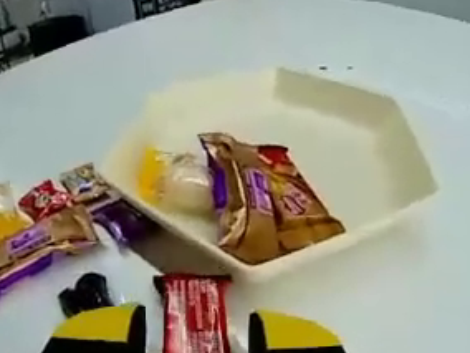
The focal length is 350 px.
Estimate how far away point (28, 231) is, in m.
0.186
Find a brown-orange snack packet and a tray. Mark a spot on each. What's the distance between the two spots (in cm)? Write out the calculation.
Brown-orange snack packet: at (244, 204), depth ≈ 16.2 cm
Tray: at (350, 141), depth ≈ 24.8 cm
Offset across the image ≈ 10.2 cm
Depth offset = 24.8 − 16.2 = 8.6 cm
Distance = √(offset across the image² + depth offset²) = √(10.2² + 8.6²) = 13.3 cm
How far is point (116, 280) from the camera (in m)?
0.174
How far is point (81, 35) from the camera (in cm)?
238.0
